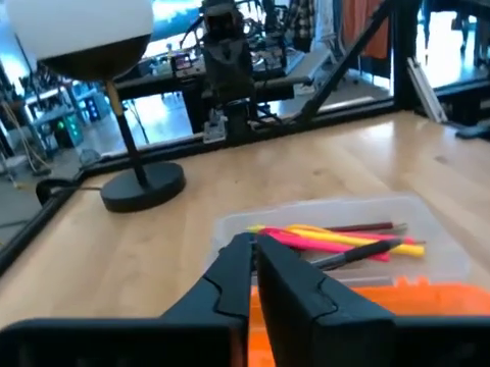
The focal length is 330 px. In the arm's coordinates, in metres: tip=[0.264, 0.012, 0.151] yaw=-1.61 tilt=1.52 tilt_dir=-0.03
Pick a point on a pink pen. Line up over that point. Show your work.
Pink pen: at (299, 240)
Going straight down, the gripper lands: below the picture
Gap right in the picture ≈ 0.045 m
Gap up in the picture ≈ 0.201 m
Picture right, in the arm's axes = (cos(yaw), sin(yaw)) = (cos(-1.61), sin(-1.61)) = (-0.039, -0.999)
Picture up, in the arm's axes = (-sin(yaw), cos(yaw)) = (0.999, -0.039)
Move = gap right × picture right + gap up × picture up = 0.045 × (-0.039, -0.999) + 0.201 × (0.999, -0.039) = (0.199, -0.053) m
Goal = tip + move = (0.264, 0.012) + (0.199, -0.053) = (0.463, -0.041) m
Length of the move = √(0.199² + (-0.053)²) = 0.206 m
Already lined up (within 0.02 m)? 0.206 ≥ 0.02, so no
